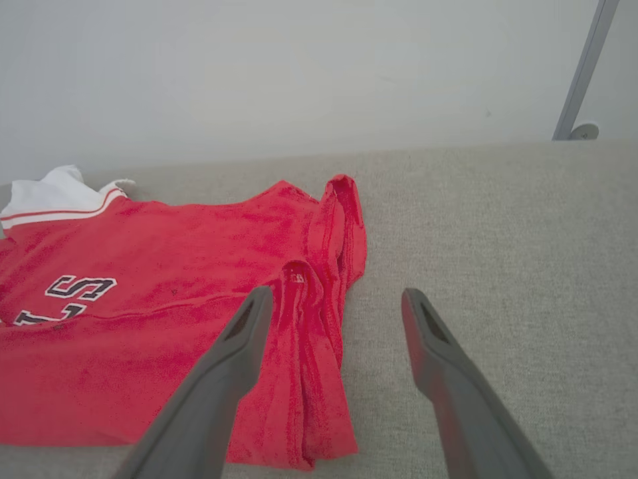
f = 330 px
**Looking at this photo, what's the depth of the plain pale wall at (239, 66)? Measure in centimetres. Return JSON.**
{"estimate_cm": 47.5}

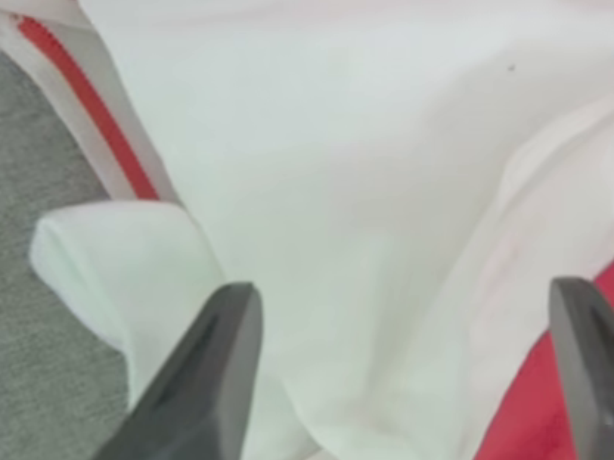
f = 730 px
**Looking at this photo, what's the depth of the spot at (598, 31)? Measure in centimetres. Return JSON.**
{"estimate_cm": 16.4}

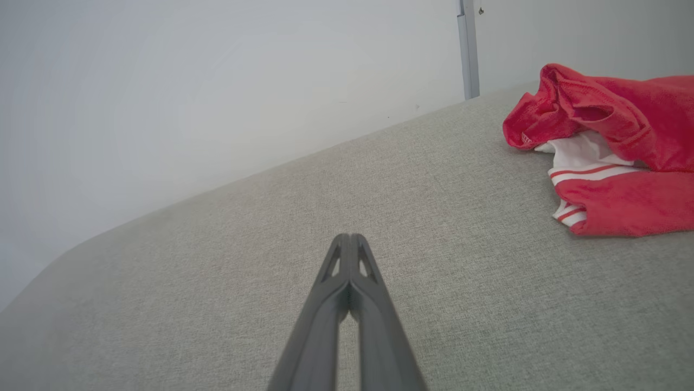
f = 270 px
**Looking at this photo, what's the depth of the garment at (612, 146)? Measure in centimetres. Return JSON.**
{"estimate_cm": 18.2}

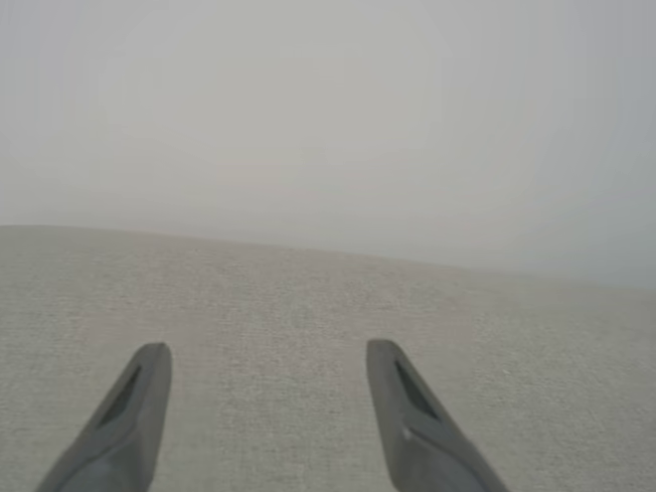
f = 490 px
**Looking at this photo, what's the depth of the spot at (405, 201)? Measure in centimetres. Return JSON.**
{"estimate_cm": 61.5}

